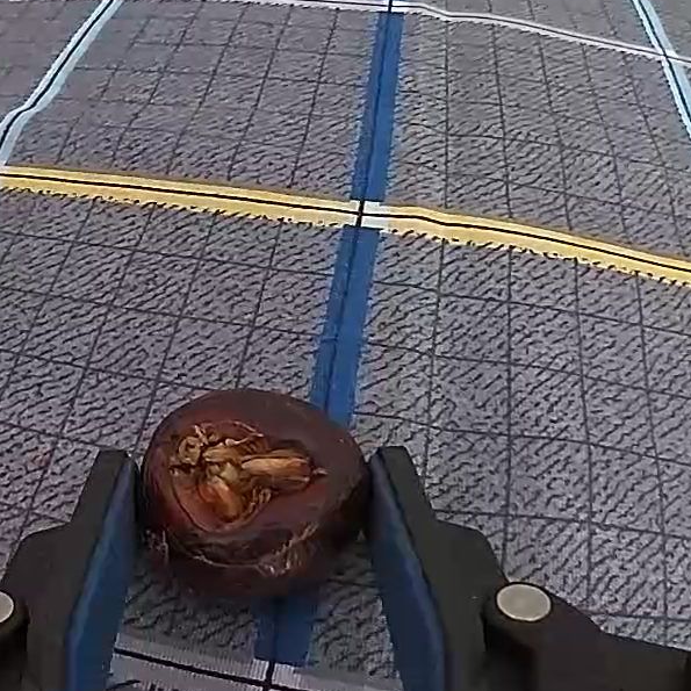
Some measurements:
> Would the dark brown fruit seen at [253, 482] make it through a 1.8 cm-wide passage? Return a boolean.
False
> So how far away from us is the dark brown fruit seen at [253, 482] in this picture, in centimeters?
Approximately 10.5 cm.
